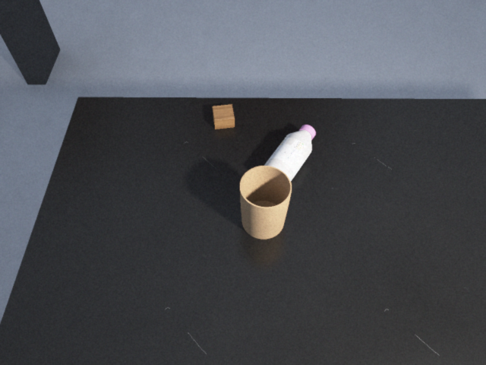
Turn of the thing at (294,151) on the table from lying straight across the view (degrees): 58
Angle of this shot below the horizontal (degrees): 54
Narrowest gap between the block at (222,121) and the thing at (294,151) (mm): 111
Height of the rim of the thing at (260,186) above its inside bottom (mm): 93
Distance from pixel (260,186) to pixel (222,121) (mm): 191
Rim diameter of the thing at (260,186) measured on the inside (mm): 74
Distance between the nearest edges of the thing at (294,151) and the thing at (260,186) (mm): 31
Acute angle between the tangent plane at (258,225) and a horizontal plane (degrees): 88
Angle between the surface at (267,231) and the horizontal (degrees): 88
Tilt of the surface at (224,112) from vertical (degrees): 90
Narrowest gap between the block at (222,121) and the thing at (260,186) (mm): 184
